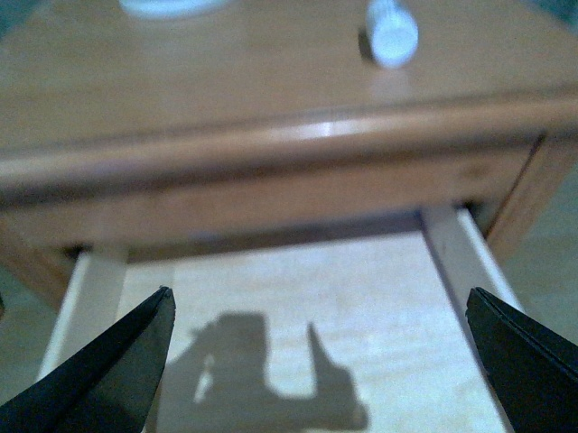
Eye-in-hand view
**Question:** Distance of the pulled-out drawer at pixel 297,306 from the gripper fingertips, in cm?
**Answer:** 23.4cm

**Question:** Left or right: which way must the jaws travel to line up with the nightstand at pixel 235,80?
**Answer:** Left

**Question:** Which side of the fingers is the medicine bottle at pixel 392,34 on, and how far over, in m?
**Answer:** Right by 0.052m

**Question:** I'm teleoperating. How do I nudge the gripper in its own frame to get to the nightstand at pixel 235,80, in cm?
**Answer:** Left by 4.1cm, then up by 3.4cm, then forward by 15.5cm

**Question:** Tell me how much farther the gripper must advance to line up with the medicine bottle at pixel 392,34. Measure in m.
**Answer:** 0.161m

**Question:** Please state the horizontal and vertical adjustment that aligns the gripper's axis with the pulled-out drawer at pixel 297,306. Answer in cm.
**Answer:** Left by 0.1cm, then down by 16.2cm

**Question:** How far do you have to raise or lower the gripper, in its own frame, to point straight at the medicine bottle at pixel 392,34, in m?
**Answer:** Up by 0.059m

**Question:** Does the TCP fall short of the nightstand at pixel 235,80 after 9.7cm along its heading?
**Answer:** Yes

